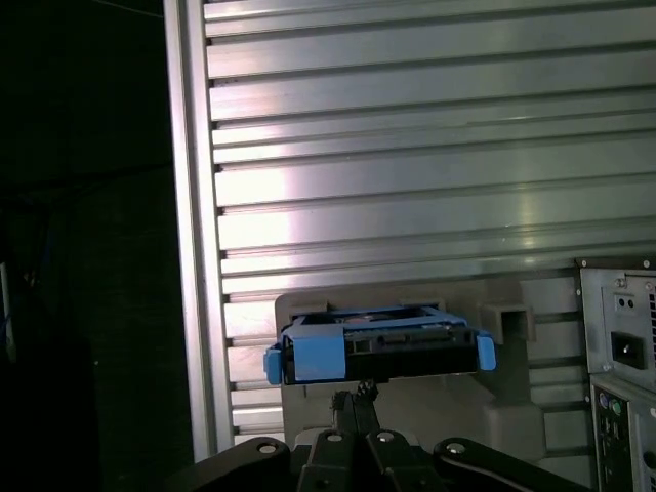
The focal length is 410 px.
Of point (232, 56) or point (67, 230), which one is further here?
point (67, 230)

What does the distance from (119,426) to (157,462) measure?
15.3 cm

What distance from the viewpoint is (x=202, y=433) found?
1.188 ft

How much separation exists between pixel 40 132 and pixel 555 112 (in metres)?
1.383

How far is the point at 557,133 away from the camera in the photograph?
362 mm

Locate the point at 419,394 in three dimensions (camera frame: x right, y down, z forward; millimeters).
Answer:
(80, 125, 352)

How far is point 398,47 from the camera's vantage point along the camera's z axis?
36.7 cm

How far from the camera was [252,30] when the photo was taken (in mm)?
372

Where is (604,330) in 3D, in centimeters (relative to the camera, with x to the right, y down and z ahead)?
(23.3, 6.7, 33.9)

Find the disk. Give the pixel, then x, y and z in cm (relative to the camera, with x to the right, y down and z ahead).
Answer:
(380, 350), at (2.7, 5.1, 21.0)

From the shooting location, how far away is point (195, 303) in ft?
1.204

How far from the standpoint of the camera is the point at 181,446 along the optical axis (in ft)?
3.859

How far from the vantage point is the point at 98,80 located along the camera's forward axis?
3.964 ft

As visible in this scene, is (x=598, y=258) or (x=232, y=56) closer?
(x=598, y=258)

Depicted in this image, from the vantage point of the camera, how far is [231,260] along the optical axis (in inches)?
14.50

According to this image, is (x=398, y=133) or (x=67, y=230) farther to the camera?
(x=67, y=230)

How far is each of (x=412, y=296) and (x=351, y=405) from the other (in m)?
0.215

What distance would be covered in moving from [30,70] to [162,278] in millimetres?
757
